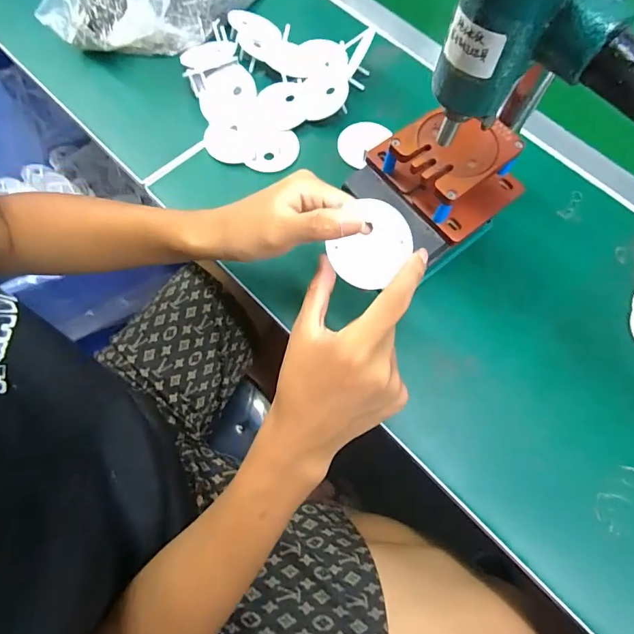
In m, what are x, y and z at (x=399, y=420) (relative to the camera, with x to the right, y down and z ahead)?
(0.070, 0.086, 0.361)

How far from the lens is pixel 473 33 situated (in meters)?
0.20

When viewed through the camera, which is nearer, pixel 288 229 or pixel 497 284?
pixel 288 229

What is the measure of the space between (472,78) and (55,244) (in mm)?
344

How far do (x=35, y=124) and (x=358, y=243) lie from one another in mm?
754

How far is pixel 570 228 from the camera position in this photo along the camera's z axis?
0.42m

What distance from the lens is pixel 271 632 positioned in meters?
0.44

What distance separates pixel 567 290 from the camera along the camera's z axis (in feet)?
1.31

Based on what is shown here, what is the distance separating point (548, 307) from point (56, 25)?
0.59m

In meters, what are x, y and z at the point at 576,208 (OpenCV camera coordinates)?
(0.271, -0.114, 0.430)

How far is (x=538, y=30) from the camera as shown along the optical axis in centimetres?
19.6

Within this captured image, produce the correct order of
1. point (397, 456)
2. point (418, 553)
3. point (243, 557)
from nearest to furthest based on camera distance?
point (243, 557), point (418, 553), point (397, 456)

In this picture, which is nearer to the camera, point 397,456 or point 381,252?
point 381,252

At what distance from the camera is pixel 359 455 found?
0.64 m

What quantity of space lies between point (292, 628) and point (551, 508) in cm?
27.7

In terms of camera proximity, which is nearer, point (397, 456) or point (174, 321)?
point (174, 321)

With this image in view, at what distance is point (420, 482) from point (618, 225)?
0.40 metres

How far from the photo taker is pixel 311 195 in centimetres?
29.4

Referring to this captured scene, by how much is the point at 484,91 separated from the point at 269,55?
0.33 metres

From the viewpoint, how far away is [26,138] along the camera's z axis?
2.495ft

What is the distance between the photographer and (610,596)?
1.064 ft

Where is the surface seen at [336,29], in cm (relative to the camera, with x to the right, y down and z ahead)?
(2.4, -35.8, 50.2)

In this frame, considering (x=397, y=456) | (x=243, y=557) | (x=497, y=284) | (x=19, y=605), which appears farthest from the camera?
(x=397, y=456)
